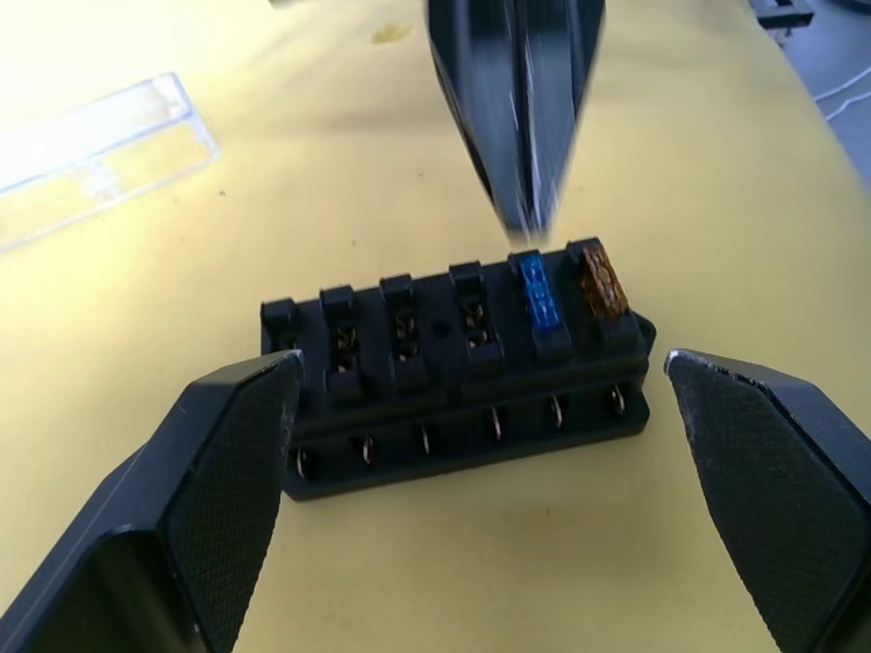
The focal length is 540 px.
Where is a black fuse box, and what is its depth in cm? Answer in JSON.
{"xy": [472, 366], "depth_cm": 11.7}
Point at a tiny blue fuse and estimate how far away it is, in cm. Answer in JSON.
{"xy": [536, 286], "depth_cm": 12.7}
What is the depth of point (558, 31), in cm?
9.9
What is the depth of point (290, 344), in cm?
13.1
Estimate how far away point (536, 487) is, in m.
0.13
